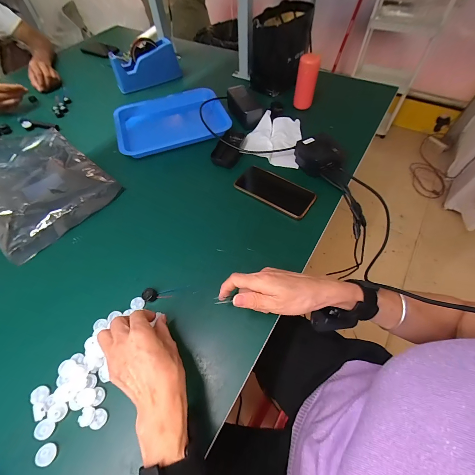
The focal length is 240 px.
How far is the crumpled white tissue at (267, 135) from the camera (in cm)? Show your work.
Edge pixels: (240, 146), (298, 165)
Real size parallel to the image plane ≈ 14.8 cm
Size in the image = √((298 − 240)² + (165 − 146)²) = 61 px
Distance = focal length × real size ÷ size in the image = 240 × 14.8 ÷ 61 = 58.2 cm
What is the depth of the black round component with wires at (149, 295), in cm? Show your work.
Edge pixels: (141, 294), (158, 294)
Real size parallel to the image plane ≈ 2.7 cm
Size in the image = 158 − 141 = 17 px
Distance = focal length × real size ÷ size in the image = 240 × 2.7 ÷ 17 = 38.1 cm
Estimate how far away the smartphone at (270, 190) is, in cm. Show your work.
Edge pixels: (241, 174), (309, 208)
Real size parallel to the image plane ≈ 16.0 cm
Size in the image = √((309 − 241)² + (208 − 174)²) = 76 px
Distance = focal length × real size ÷ size in the image = 240 × 16.0 ÷ 76 = 50.5 cm
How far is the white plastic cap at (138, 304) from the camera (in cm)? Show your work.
Edge pixels: (130, 303), (145, 303)
Real size parallel to the image plane ≈ 2.5 cm
Size in the image = 145 − 130 = 15 px
Distance = focal length × real size ÷ size in the image = 240 × 2.5 ÷ 15 = 40.0 cm
